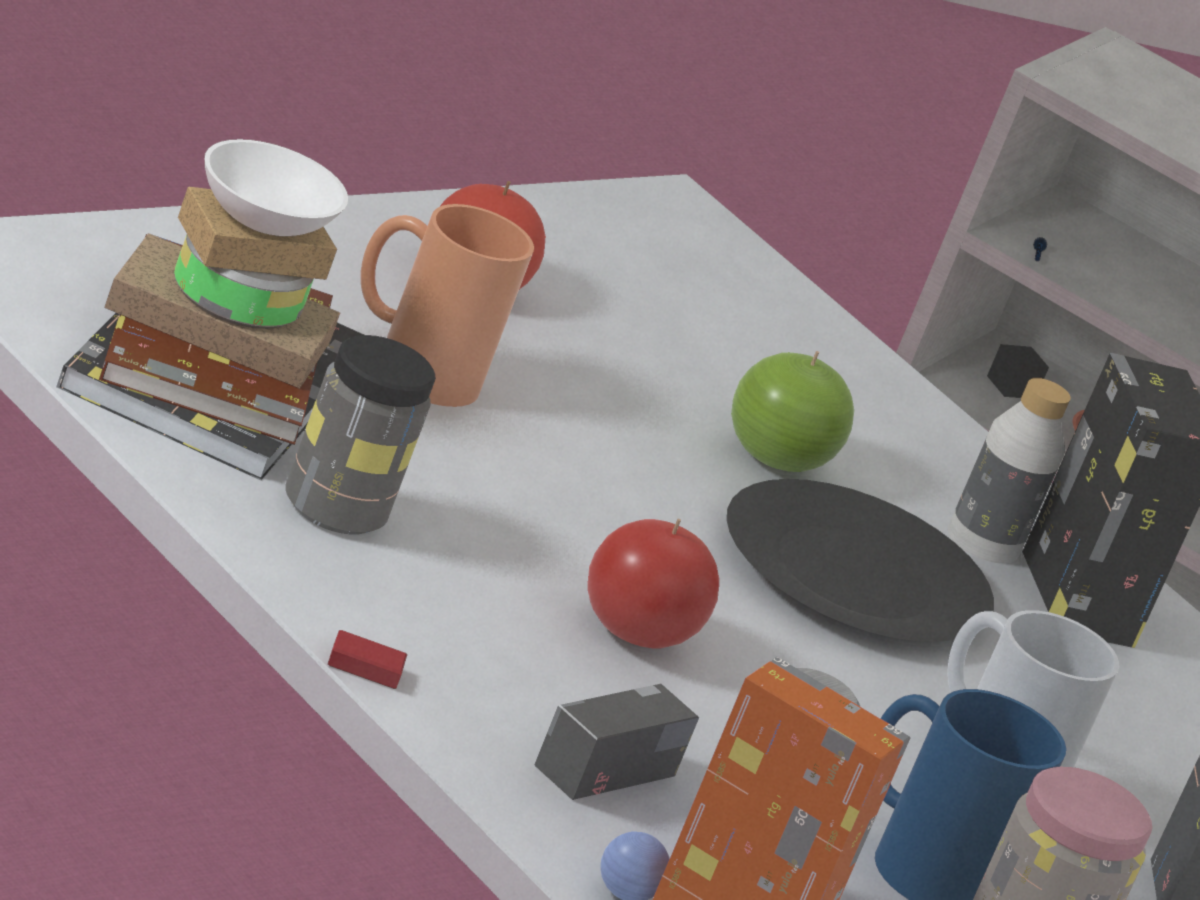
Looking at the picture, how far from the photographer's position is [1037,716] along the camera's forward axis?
10.034ft

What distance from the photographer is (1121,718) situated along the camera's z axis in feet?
10.91

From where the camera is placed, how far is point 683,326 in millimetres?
3602

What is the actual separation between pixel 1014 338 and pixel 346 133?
1.24 metres

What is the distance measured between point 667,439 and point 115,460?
43.4cm

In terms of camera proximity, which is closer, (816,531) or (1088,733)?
(1088,733)

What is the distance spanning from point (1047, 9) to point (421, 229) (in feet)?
11.06

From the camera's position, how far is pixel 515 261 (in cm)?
333.8

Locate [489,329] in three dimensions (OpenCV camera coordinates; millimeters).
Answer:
(-72, -78, 3361)

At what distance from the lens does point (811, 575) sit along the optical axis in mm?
3343

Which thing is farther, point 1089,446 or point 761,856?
point 1089,446

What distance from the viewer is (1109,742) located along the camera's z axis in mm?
3294

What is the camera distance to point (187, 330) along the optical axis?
3.26 m

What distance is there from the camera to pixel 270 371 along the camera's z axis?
3263 millimetres

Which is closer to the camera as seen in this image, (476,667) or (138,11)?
(476,667)

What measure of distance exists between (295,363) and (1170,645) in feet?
2.05

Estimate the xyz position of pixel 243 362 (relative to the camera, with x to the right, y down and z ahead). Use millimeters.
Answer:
(-224, -55, 3265)

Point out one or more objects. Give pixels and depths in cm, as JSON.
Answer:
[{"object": "box", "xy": [181, 319], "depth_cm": 326.1}]
